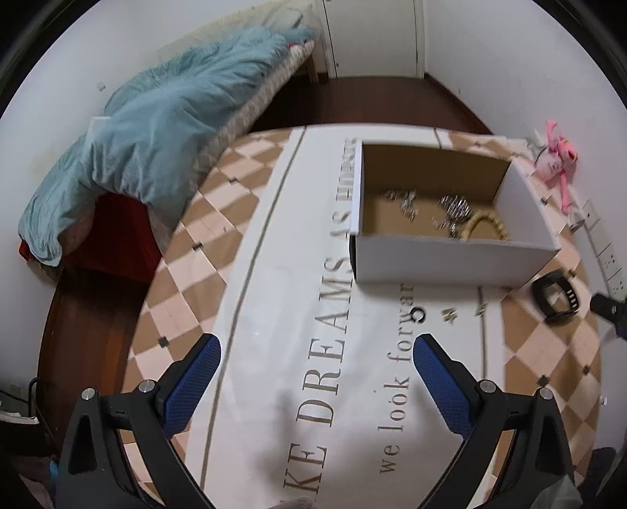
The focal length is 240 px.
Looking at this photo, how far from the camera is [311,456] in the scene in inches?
5.63

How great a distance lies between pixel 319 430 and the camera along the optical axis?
0.154 metres

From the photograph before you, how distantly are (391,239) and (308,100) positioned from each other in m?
1.852

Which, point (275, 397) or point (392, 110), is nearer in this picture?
point (275, 397)

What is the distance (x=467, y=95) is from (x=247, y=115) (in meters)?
1.495

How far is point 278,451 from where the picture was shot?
0.484 ft

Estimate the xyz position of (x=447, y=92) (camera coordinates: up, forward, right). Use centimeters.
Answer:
(137.4, 131.9, 104.9)

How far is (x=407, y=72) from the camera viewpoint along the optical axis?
1623 mm

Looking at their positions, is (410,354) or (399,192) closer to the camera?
(410,354)

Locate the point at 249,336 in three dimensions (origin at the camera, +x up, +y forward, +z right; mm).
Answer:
(-63, 203, -59)

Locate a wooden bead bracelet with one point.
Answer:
(486,227)

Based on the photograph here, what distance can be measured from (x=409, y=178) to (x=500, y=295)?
15.7 cm

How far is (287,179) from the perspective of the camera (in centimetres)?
30.6

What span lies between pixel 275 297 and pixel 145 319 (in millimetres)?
167

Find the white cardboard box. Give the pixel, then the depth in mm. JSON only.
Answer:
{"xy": [451, 260], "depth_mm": 161}

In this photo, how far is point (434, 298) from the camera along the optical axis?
0.635 feet

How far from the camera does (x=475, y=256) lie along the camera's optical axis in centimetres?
15.0

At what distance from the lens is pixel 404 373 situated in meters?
0.167

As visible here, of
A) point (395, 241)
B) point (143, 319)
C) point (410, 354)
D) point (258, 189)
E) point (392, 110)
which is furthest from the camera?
point (392, 110)
